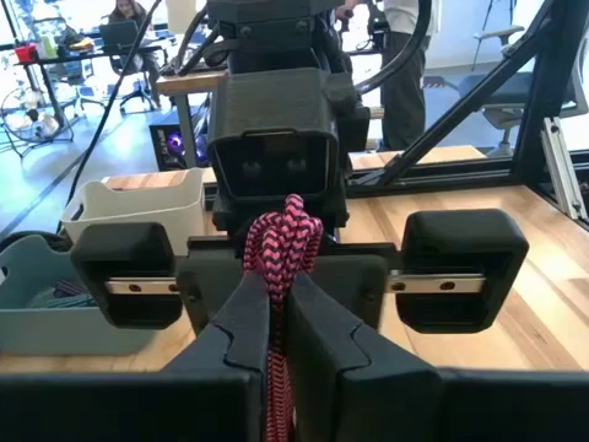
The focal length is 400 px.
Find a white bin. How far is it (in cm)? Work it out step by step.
Location: (118, 201)
Endpoints: (64, 211), (203, 211)
Span in pixels = 203 − 64 = 139 px
True span ≈ 20.4 cm
Distance = focal length × true span / span in pixels = 400 × 20.4 / 139 = 58.7 cm
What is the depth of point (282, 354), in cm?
9.7
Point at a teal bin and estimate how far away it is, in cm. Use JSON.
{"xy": [31, 330], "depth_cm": 40.1}
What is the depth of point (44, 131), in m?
3.99
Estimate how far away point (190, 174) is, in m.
0.61
